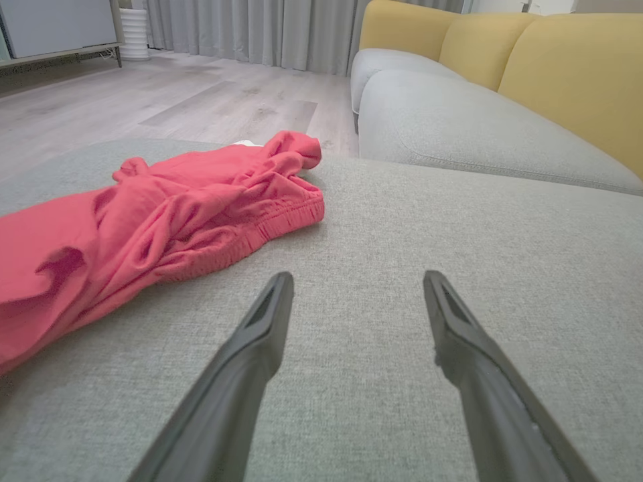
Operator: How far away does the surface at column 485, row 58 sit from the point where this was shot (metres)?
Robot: 1.59
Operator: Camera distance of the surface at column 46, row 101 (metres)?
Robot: 1.70
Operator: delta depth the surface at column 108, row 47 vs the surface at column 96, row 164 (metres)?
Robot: 2.02
